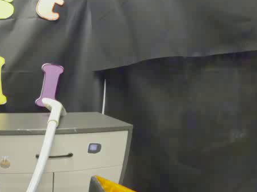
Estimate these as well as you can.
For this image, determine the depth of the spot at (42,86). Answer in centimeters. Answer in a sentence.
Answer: From the lens, the spot at (42,86) is about 97.2 cm away.
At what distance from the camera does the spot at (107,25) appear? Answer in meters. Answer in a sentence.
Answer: The spot at (107,25) lies at roughly 0.978 m from the camera.
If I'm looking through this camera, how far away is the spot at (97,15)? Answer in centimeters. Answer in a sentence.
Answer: From the lens, the spot at (97,15) is about 104.8 cm away.
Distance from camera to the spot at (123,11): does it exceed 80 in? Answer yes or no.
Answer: no
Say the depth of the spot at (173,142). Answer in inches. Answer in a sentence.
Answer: In camera coordinates, the spot at (173,142) has a depth of 28.2 in.
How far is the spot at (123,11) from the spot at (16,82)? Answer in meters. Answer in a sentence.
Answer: The distance of the spot at (123,11) from the spot at (16,82) is about 0.749 m.
